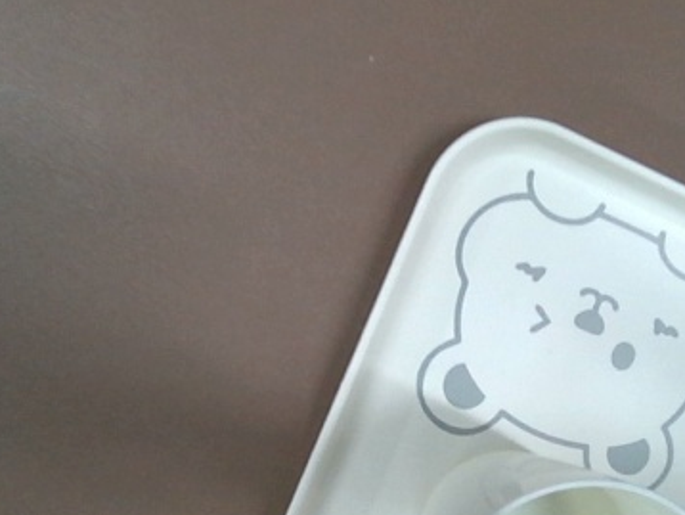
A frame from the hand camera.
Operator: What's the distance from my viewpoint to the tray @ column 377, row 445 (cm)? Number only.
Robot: 23.7
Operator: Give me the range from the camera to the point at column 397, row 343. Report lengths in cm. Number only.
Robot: 23.9
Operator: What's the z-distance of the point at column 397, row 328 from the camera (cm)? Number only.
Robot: 23.9
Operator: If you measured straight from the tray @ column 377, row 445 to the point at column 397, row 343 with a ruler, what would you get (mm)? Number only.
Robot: 34
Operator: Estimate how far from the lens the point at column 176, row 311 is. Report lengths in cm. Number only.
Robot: 24.3
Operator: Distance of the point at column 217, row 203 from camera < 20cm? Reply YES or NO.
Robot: NO
